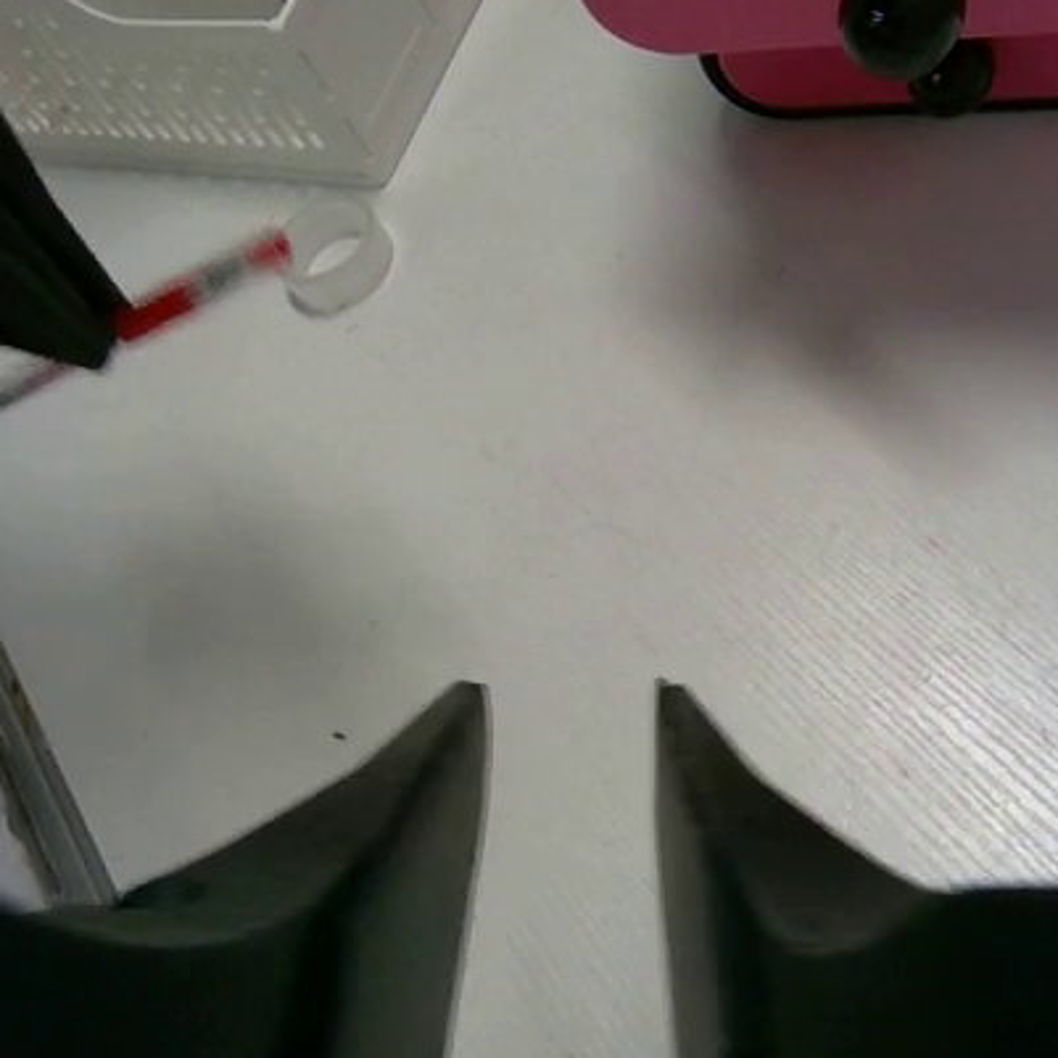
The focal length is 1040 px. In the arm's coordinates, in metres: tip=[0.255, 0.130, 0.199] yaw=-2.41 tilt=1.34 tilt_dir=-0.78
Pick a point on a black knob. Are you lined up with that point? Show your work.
Black knob: pixel (903, 3)
Spot straight below the gripper: (761, 907)
Error right in the picture ≈ 0.067 m
Error up in the picture ≈ 0.183 m
Picture right, in the arm's axes = (cos(yaw), sin(yaw)) = (cos(-2.41), sin(-2.41)) = (-0.744, -0.668)
Picture up, in the arm's axes = (-sin(yaw), cos(yaw)) = (0.668, -0.744)
Move = error right · picture right + error up · picture up = 0.067 · (-0.744, -0.668) + 0.183 · (0.668, -0.744) = (0.072, -0.181) m
Goal = tip + move = (0.255, 0.130) + (0.072, -0.181) = (0.327, -0.051) m
Distance to move = √(0.072² + (-0.181)²) = 0.195 m
Lined up (within 0.02 m)? 0.195 ≥ 0.02, so no
